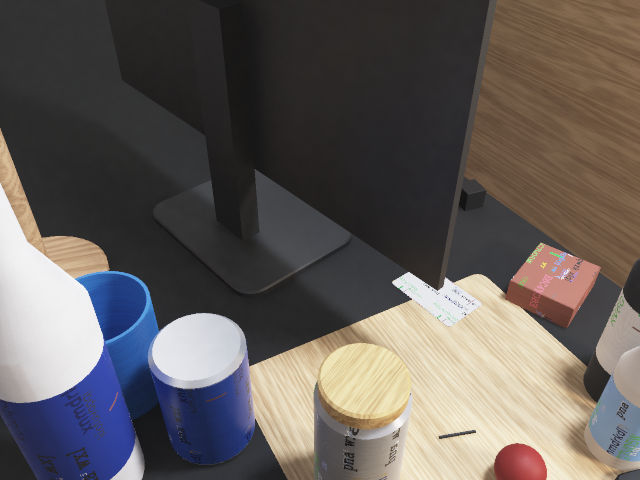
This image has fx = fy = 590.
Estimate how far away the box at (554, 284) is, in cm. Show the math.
Real span ≈ 7.0 cm
Edge pixels: (520, 268), (584, 298)
Span in the image = √((584 - 520)² + (298 - 268)²) = 71 px
Distance from the camera = focal length · real span / span in the image = 590 · 7.0 / 71 = 58.2 cm
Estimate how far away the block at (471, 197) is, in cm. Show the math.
Real span ≈ 3.8 cm
Edge pixels: (470, 209), (475, 181)
Span in the image = √((475 - 470)² + (209 - 181)²) = 28 px
Distance from the camera = focal length · real span / span in the image = 590 · 3.8 / 28 = 80.1 cm
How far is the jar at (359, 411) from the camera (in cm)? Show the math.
Real span ≈ 6.3 cm
Edge pixels: (314, 411), (410, 411)
Span in the image = 410 - 314 = 96 px
Distance from the camera = focal length · real span / span in the image = 590 · 6.3 / 96 = 38.7 cm
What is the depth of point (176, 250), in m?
0.704
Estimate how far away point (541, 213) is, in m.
0.911
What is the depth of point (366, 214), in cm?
54.0
